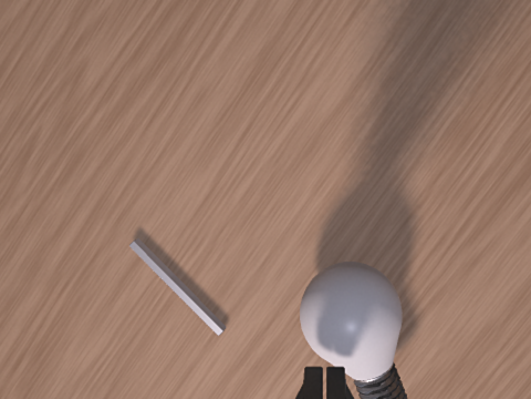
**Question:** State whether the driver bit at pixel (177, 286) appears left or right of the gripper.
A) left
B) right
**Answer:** A)

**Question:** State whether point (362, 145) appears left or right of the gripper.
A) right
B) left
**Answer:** A)

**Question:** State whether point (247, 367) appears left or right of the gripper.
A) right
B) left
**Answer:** B)

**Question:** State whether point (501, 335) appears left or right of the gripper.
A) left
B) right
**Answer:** B)

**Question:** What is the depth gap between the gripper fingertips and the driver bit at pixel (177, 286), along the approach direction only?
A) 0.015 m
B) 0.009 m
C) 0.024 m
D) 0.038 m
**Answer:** D)

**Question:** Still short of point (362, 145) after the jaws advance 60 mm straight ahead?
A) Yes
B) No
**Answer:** B)

